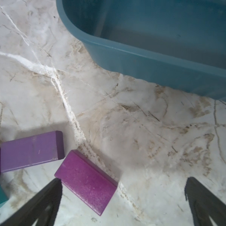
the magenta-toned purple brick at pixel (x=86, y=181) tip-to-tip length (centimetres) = 6
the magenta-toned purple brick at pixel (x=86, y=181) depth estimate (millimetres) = 129
